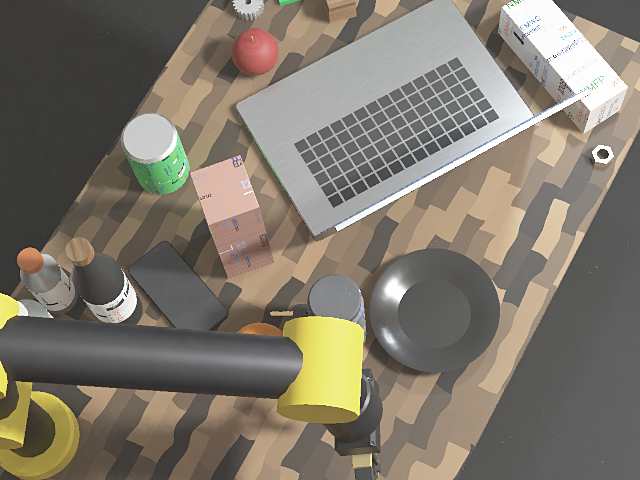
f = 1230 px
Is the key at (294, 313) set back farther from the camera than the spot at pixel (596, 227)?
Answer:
No.
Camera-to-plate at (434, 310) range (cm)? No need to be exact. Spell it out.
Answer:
One hundred sixty-one centimetres.
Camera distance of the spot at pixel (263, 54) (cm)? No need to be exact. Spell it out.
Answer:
One hundred seventy centimetres.
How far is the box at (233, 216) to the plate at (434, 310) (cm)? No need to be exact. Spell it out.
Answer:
Thirty-one centimetres.
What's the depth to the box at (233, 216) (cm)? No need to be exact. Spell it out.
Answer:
One hundred forty-seven centimetres.
